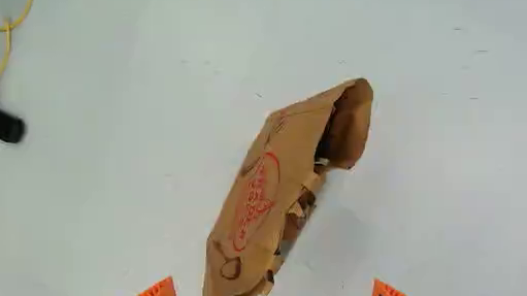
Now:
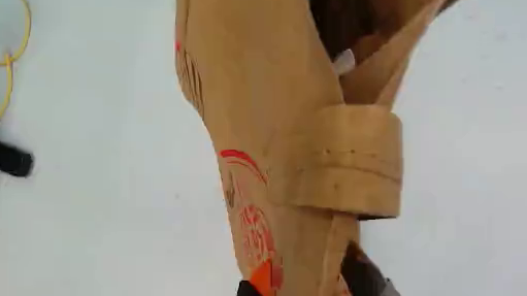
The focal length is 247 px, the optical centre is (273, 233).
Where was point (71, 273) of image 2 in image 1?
[56, 243]
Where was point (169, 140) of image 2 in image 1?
[163, 119]
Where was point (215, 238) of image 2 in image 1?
[201, 218]
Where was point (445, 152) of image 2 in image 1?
[421, 153]
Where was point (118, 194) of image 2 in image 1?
[108, 168]
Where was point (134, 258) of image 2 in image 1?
[120, 232]
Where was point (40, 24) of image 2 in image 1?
out of view
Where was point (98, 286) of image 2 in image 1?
[82, 257]
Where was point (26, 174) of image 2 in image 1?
[17, 141]
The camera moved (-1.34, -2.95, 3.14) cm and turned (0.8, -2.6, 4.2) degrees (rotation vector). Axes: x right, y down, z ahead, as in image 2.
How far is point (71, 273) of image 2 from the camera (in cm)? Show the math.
Match in image 1: (56, 243)
Lens distortion: small
With the camera's turn undone = (56, 243) rotated by (-0.8, 2.6, -4.2) degrees = (76, 261)
Parallax in y = 261 - 273 = -12 px
Pixels from centre = 261 - 233 = 28 px
Depth = (focal length · move down - pixels from centre · move ahead) / parallax = (247 · (-2.95) - 28 · 3.14) / (-12) = (-728.65 - 87.92) / (-12) = -816.57 / (-12) = 68.0 cm
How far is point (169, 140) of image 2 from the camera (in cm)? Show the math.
Match in image 1: (163, 119)
Lens distortion: small
With the camera's turn undone = (163, 119) rotated by (-0.8, 2.6, -4.2) degrees = (169, 133)
Parallax in y = 133 - 140 = -7 px, too small to triangulate
Depth ≈ 58.9 cm
